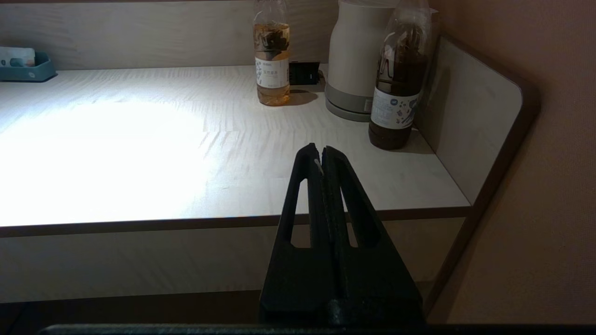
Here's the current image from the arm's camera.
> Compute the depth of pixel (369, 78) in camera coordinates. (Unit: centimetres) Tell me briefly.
About 48.3 cm from the camera.
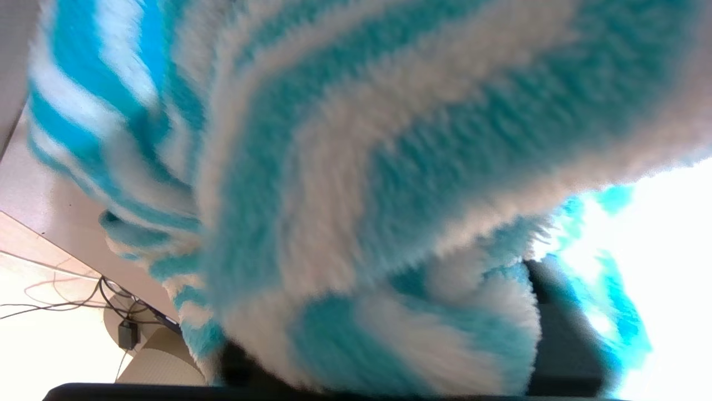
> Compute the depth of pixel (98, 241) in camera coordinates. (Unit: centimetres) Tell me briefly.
About 15.6 cm from the camera.
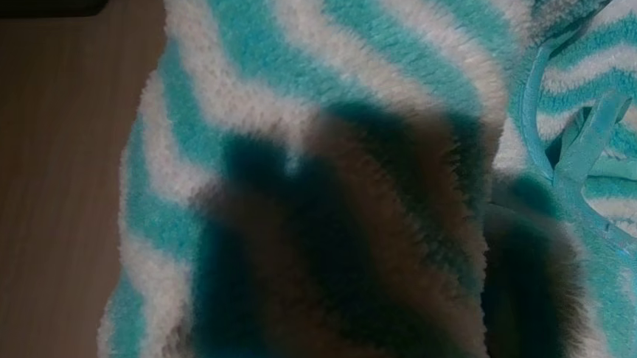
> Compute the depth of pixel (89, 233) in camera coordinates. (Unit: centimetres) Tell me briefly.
About 27.9 cm from the camera.
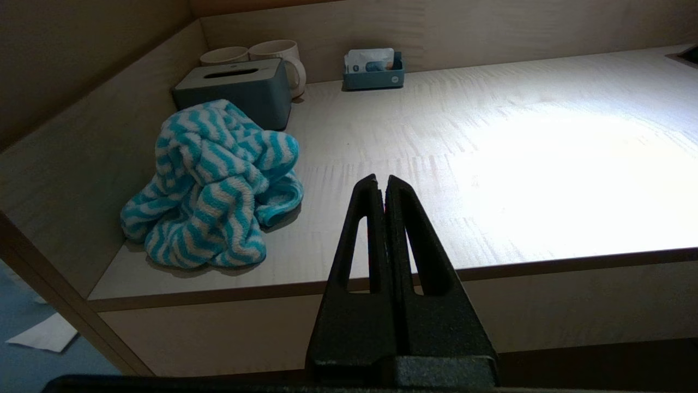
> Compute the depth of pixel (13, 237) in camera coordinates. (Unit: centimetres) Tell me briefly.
About 28.6 cm from the camera.
